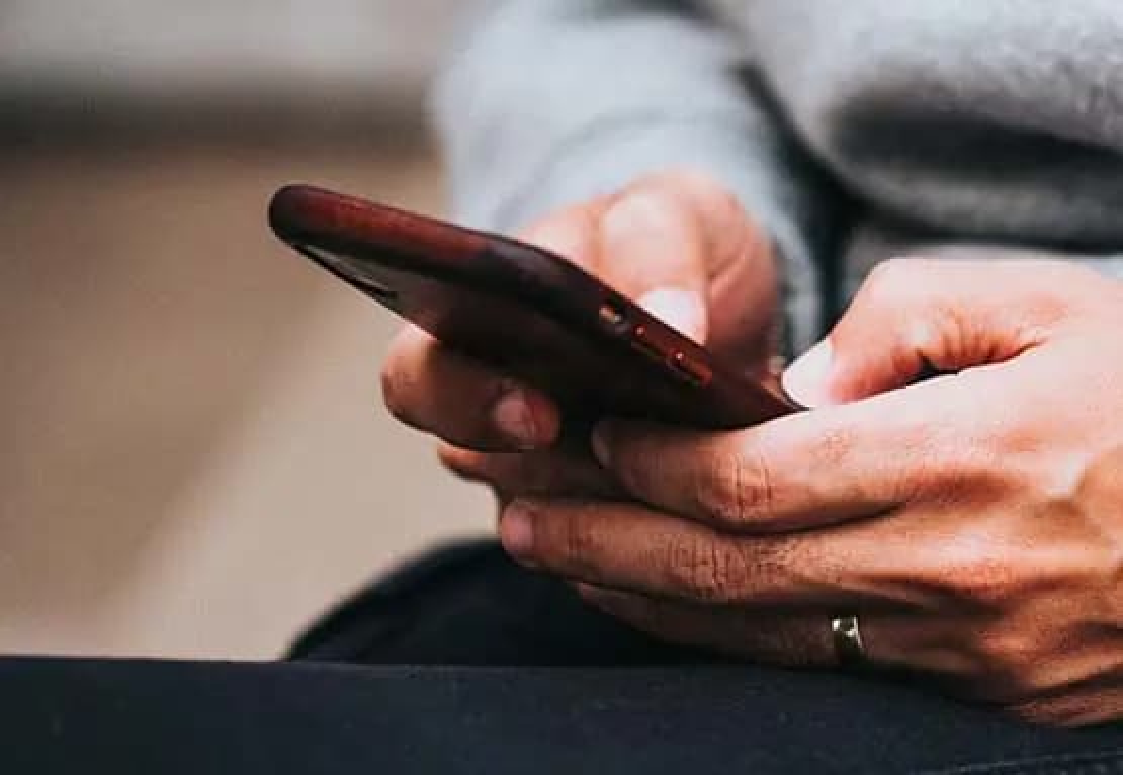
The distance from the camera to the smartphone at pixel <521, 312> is 55.7 centimetres.
